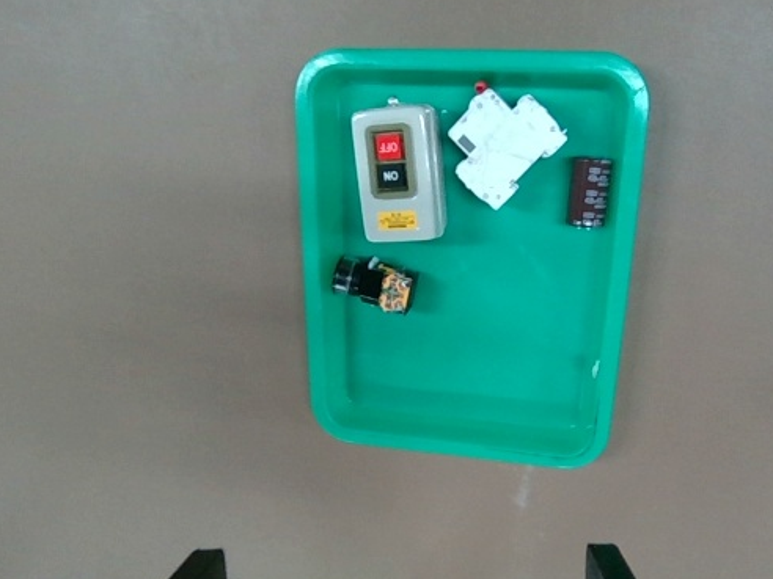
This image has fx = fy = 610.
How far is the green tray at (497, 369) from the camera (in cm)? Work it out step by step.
True span ≈ 32.7 cm
Edge pixels: (464, 453), (473, 50)
Span in the image = √((473 - 464)² + (453 - 50)²) = 403 px
Depth = focal length · true span / span in the image = 610 · 32.7 / 403 = 49.5 cm
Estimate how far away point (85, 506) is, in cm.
68.8
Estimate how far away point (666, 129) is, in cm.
44.7
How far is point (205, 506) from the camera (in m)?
0.654
